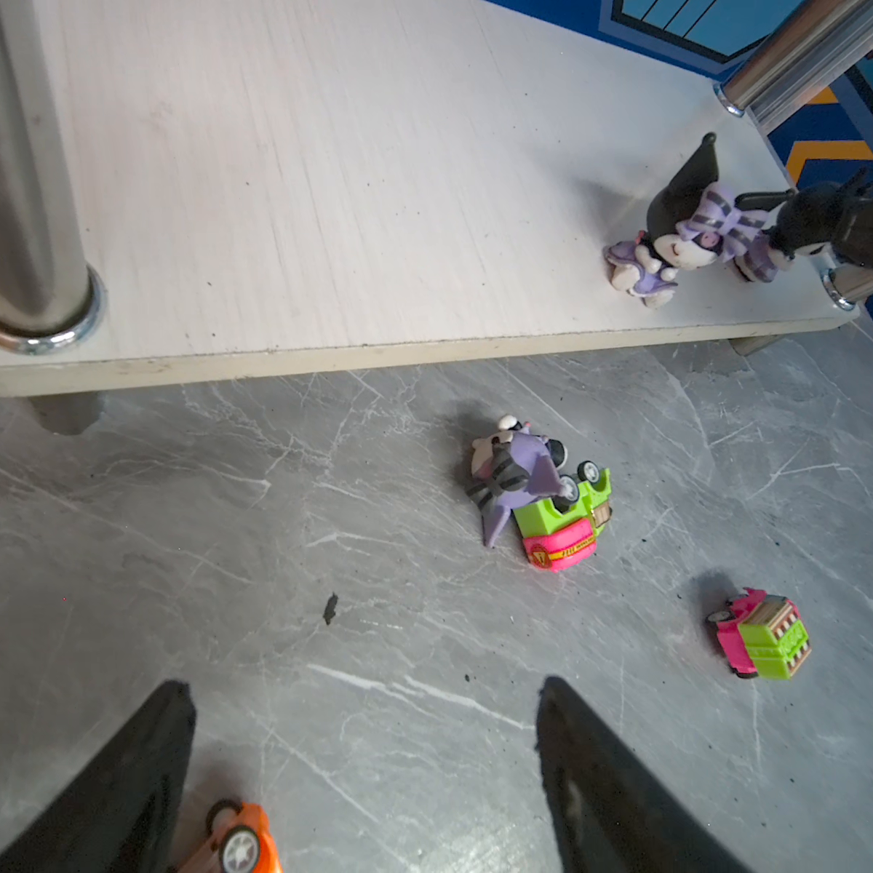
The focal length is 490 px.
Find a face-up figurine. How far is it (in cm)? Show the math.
Position in the image: (699, 225)
Edges: (652, 200), (720, 260)
Size in the image = √((720 − 652)² + (260 − 200)²) = 91 px
Physical size ≈ 3.6 cm
Depth = focal length × physical size ÷ size in the image = 490 × 3.6 ÷ 91 = 19.4 cm
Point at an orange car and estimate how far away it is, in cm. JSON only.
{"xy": [238, 828], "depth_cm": 13.6}
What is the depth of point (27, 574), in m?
0.159
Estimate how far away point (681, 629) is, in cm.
26.1
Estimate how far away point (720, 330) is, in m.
0.264
